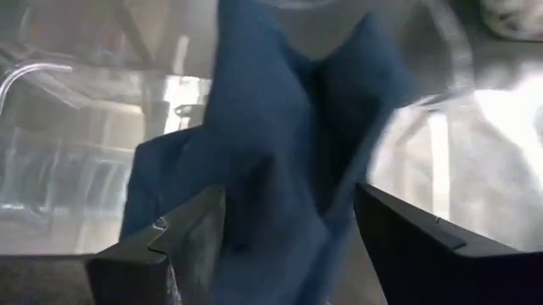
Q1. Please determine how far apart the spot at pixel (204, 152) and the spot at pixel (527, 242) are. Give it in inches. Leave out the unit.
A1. 7.8

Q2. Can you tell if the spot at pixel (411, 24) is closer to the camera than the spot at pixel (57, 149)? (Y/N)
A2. N

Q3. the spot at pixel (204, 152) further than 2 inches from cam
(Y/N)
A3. Y

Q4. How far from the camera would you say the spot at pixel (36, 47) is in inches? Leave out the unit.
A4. 7.2

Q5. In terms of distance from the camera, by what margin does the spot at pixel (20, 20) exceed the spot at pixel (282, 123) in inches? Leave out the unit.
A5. 2.9

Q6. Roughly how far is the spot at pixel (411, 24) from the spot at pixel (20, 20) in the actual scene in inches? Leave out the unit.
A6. 11.6

